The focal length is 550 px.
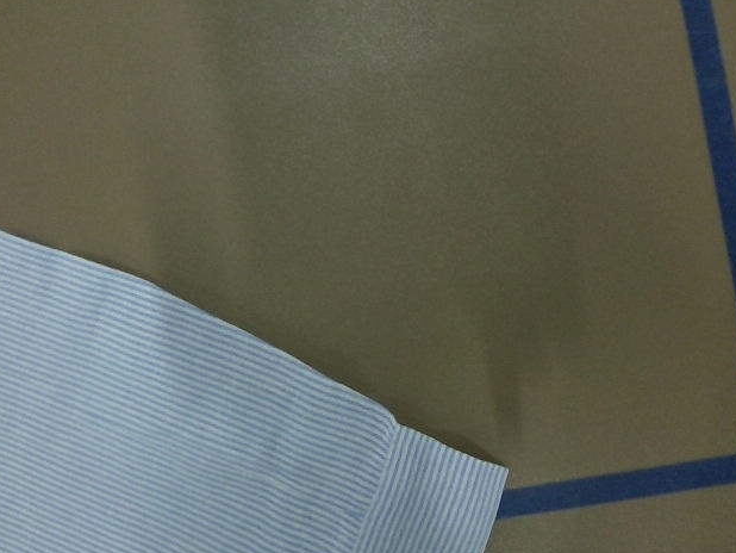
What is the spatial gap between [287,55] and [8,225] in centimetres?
12.4

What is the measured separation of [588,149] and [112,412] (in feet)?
0.650

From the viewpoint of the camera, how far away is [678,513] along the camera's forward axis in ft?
0.627

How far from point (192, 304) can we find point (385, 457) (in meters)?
0.090

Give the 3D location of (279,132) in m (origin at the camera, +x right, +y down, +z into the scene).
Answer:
(-0.033, -0.053, 0.202)

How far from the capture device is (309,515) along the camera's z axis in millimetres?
199

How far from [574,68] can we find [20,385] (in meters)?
0.235

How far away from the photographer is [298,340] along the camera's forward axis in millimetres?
202

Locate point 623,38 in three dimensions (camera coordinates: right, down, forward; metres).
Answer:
(0.090, -0.083, 0.193)

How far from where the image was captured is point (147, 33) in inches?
8.12

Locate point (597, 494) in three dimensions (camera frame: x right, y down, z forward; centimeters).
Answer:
(8.1, 7.7, 19.3)

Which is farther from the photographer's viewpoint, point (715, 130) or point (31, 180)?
point (31, 180)

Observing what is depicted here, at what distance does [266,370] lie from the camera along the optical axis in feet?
0.663

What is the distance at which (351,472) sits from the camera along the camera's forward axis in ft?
0.649

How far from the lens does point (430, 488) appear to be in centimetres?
19.6

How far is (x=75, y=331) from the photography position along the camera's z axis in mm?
208

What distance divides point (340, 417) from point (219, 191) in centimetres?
9.4

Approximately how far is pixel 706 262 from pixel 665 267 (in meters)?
0.014

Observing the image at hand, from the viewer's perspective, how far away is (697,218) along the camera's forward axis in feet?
0.626
